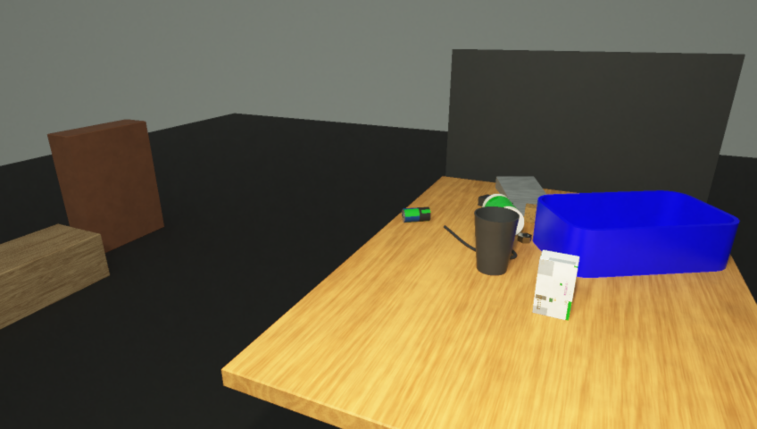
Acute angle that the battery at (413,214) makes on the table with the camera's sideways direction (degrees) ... 11
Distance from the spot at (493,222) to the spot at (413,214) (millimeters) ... 293
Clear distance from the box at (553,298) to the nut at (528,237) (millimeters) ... 236
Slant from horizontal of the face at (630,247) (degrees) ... 90
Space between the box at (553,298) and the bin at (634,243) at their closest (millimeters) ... 122
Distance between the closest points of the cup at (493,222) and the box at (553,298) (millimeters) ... 89
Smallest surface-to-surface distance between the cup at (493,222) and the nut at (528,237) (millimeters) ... 114
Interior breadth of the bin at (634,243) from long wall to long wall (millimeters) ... 180
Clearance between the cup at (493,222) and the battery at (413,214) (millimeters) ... 212
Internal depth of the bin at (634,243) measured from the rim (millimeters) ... 84
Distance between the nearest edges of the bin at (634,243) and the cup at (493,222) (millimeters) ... 86
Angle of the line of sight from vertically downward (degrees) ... 69
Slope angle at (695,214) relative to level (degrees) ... 90
